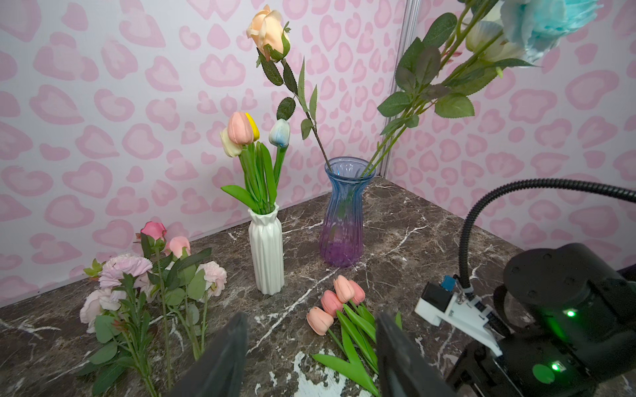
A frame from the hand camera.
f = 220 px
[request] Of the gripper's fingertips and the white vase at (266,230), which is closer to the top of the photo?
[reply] The white vase at (266,230) is closer to the top edge than the gripper's fingertips.
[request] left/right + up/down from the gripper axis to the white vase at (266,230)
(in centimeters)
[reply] To line the gripper up with the white vase at (266,230) in its own frame, it should move 7.7 centimetres left and 13.2 centimetres down.
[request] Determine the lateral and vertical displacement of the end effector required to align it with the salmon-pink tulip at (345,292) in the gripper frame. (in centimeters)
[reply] Aligning the claw with the salmon-pink tulip at (345,292) in the end effector's frame takes 6.3 centimetres right and 24.0 centimetres down.
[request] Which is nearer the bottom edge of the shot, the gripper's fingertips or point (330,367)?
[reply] Point (330,367) is nearer the bottom of the shot than the gripper's fingertips.
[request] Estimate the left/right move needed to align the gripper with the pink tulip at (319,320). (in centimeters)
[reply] The left-right offset of the pink tulip at (319,320) with respect to the end effector is 1.4 centimetres right.
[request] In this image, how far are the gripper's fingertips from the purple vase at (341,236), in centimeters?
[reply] The purple vase at (341,236) is located 39.1 centimetres from the end effector's fingertips.
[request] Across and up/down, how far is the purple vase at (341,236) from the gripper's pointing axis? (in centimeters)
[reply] The sideways and vertical offset from the gripper's axis to the purple vase at (341,236) is 6.6 centimetres right and 19.8 centimetres down.
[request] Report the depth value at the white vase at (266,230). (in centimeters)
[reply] From the lens, the white vase at (266,230) is about 38.2 centimetres away.
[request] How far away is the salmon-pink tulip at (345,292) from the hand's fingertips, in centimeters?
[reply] From the fingertips, the distance to the salmon-pink tulip at (345,292) comes to 33.5 centimetres.
